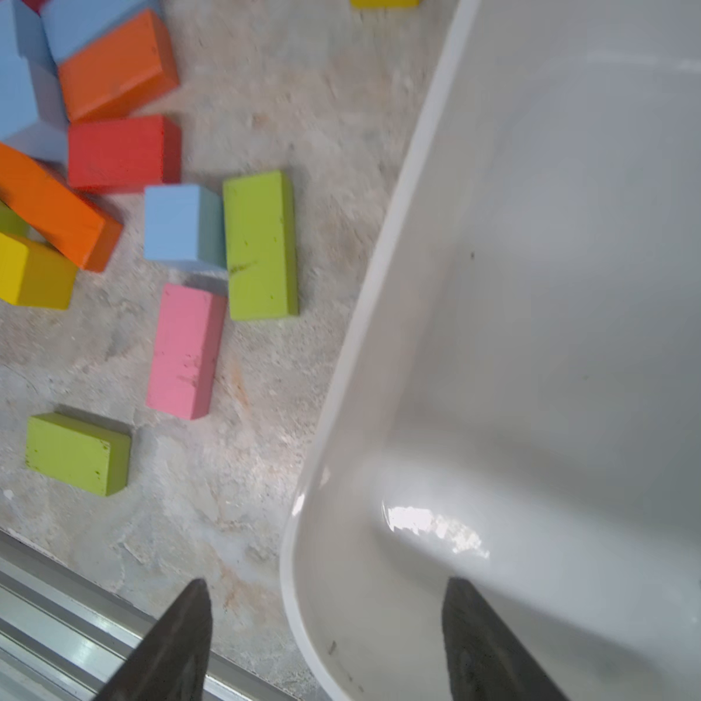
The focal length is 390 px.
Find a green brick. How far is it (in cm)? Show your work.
Location: (260, 195)
Endpoints: (227, 247), (295, 243)
Apparent size = √((295 - 227)² + (247 - 243)²) = 68 px
True size ≈ 3.3 cm
Depth = focal length × true size / apparent size = 390 × 3.3 / 68 = 18.9 cm
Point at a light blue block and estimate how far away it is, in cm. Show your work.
Location: (186, 244)
Endpoints: (144, 228), (223, 228)
Apparent size = 223 - 144 = 79 px
True size ≈ 3.6 cm
Depth = focal length × true size / apparent size = 390 × 3.6 / 79 = 17.8 cm
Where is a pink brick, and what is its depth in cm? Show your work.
Location: (194, 310)
Endpoints: (174, 414), (196, 290)
Apparent size = √((196 - 174)² + (414 - 290)²) = 126 px
True size ≈ 6.0 cm
Depth = focal length × true size / apparent size = 390 × 6.0 / 126 = 18.6 cm
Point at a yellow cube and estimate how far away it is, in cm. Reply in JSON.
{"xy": [26, 273], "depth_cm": 20.8}
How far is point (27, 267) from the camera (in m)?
0.207
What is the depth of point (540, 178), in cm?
15.5
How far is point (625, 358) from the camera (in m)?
0.153
